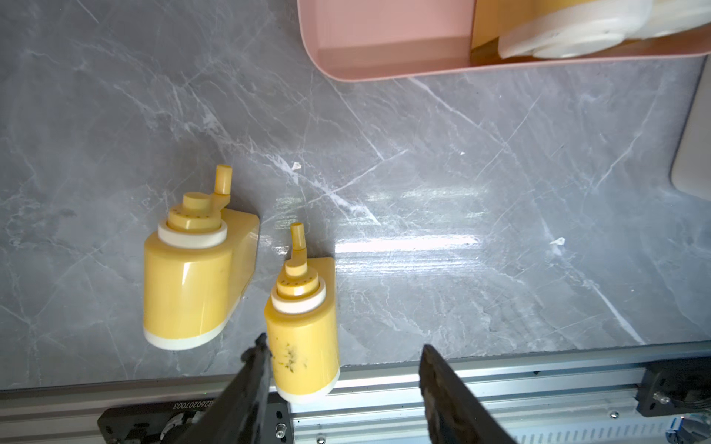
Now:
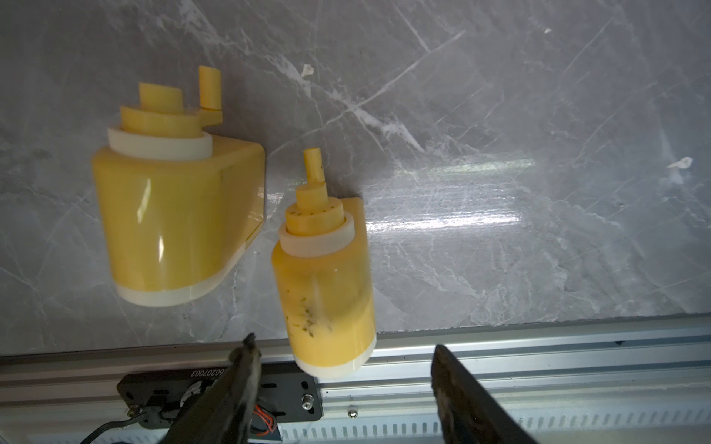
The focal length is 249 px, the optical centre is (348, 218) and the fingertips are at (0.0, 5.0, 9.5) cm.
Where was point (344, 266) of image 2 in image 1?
[317, 320]
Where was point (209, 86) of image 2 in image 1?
[223, 178]
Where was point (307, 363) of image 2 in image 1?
[286, 392]
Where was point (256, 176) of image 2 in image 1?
[252, 241]
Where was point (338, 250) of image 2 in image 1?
[315, 308]
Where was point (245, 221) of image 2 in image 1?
[243, 277]
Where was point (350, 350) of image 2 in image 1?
[320, 382]
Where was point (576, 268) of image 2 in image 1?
[496, 313]
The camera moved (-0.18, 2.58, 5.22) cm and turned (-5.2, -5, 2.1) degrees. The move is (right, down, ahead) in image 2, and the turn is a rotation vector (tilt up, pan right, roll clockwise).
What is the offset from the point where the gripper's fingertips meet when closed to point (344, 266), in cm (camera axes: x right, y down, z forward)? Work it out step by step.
Same point in image 1: (317, 320)
Lens distortion: small, but non-square pixels can throw off triangulation
Estimated depth ≈ 10.3 cm
Right of the camera ≈ -0.2 cm
Down from the camera ≈ 1.8 cm
From the fingertips = (right, down, depth) - fingertips = (-0.2, 1.8, 10.3) - (0.0, 5.0, 9.5) = (-0.2, -3.2, 0.8) cm
Would the fingertips close on that exact spot? no
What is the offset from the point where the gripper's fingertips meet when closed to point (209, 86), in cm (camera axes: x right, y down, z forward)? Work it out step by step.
Same point in image 1: (223, 178)
Lens distortion: small
With the camera's turn undone = (223, 178) rotated by (5.2, 5, -2.1) degrees = (245, 161)
Disparity in y = 161 - 86 = 75 px
Pixels from centre = 161 - 218 = -57 px
Depth = (focal length · move down - pixels from centre · move ahead) / disparity = (249 · 2.58 - (-57) · 5.22) / 75 = (642.42 - (-297.54)) / 75 = 939.96 / 75 = 12.5 cm
Right of the camera ≈ -7.0 cm
Down from the camera ≈ -6.2 cm
From the fingertips = (right, down, depth) - fingertips = (-7.0, -6.2, 12.5) - (0.0, 5.0, 9.5) = (-7.0, -11.2, 3.0) cm
Would the fingertips close on that exact spot? no
